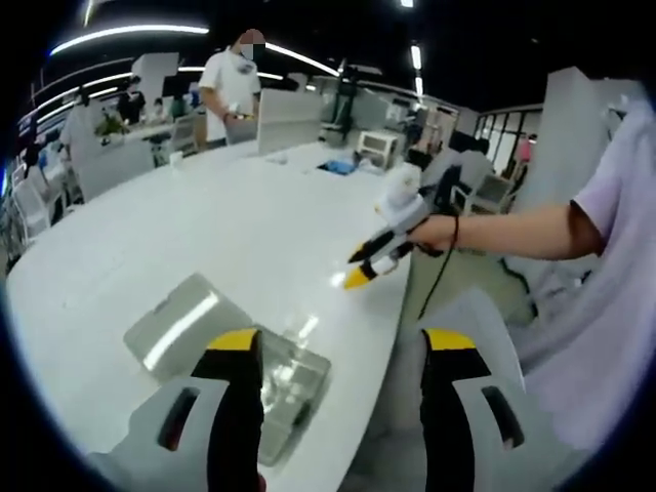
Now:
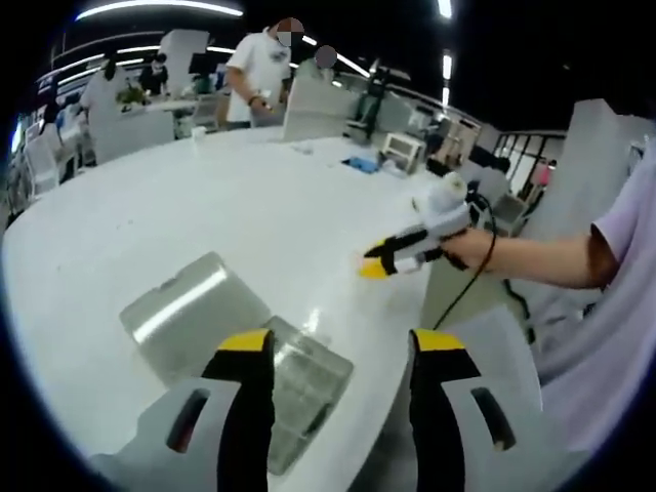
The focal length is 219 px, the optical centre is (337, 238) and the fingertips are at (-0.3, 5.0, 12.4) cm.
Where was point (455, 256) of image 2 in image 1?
[428, 245]
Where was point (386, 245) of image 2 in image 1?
[365, 250]
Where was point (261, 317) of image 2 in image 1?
[246, 325]
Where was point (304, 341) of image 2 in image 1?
[288, 346]
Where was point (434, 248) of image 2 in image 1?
[403, 243]
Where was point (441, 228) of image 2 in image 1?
[404, 223]
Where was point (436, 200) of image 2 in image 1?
[392, 199]
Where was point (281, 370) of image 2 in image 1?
[269, 374]
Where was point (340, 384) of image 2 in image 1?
[322, 381]
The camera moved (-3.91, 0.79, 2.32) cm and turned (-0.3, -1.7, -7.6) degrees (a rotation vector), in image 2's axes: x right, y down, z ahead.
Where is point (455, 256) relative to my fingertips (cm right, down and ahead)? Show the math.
Same point in image 1: (428, 245)
Lens distortion: too large to triangulate
Depth ≈ 28.0 cm
Right of the camera ≈ 17.0 cm
Down from the camera ≈ 2.6 cm
Offset = (right, down, depth) − fingertips = (17.0, 2.6, 28.0) − (-0.3, 5.0, 12.4) = (17.3, -2.4, 15.6) cm
Between the fingers? no
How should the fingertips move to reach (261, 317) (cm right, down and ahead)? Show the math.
Same point in image 1: (246, 325)
Lens distortion: too large to triangulate
Depth ≈ 24.5 cm
Right of the camera ≈ -9.2 cm
Down from the camera ≈ 9.7 cm
Offset = (right, down, depth) − fingertips = (-9.2, 9.7, 24.5) − (-0.3, 5.0, 12.4) = (-8.9, 4.7, 12.1) cm
Between the fingers? no
